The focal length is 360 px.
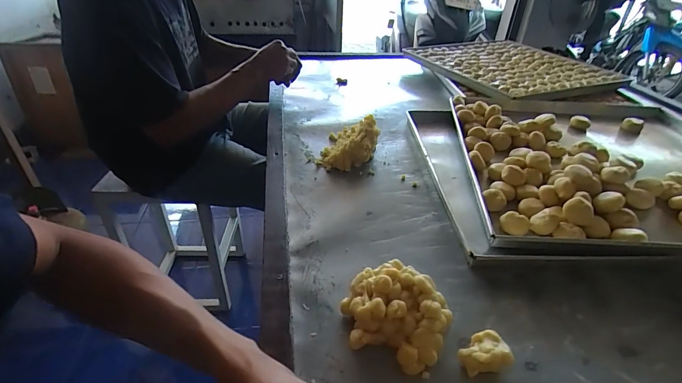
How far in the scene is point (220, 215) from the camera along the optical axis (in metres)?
1.343

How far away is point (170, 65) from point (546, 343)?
795 mm

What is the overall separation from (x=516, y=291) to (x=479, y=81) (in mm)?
670

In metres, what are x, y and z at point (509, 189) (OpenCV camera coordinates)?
(0.285, -0.004, 0.611)

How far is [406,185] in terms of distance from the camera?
674 millimetres

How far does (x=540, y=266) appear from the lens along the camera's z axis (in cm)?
50.7

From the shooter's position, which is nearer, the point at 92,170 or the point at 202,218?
the point at 202,218

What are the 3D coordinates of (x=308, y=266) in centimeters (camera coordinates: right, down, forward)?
(-4.6, 10.6, 50.8)

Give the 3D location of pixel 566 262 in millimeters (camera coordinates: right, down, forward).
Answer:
(320, 101, 511)

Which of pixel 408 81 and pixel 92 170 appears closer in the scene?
pixel 408 81

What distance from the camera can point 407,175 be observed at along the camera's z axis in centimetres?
69.9

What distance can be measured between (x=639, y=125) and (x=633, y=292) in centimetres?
49.7

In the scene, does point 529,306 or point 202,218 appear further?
point 202,218

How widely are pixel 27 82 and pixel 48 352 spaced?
157.7 centimetres

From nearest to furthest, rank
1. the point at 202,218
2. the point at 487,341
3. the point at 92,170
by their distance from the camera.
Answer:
the point at 487,341 < the point at 202,218 < the point at 92,170

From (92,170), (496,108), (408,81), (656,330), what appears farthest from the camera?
(92,170)

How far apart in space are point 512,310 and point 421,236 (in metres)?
0.164

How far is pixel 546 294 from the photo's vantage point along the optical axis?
0.478 m

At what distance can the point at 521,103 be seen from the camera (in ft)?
2.848

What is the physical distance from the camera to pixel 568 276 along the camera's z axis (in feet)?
1.643

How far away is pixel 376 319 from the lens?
1.329 feet

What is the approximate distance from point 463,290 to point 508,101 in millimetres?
560

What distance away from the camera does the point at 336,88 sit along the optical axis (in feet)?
3.606
